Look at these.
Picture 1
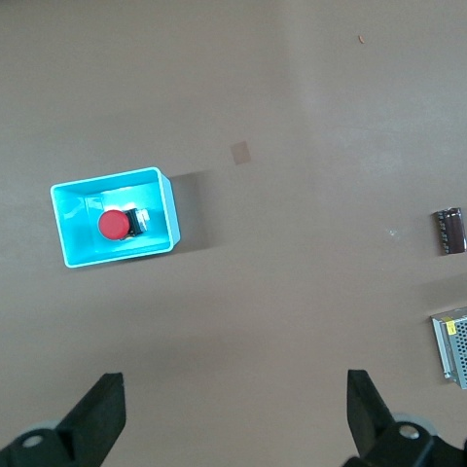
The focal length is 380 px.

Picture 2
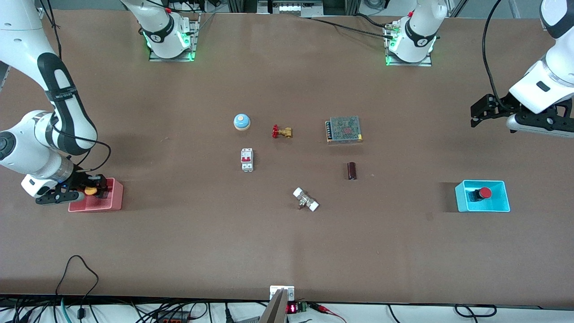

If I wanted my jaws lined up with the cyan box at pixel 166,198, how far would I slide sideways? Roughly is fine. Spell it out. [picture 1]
Left: five inches.
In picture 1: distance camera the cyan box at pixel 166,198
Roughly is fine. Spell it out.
Twenty inches.
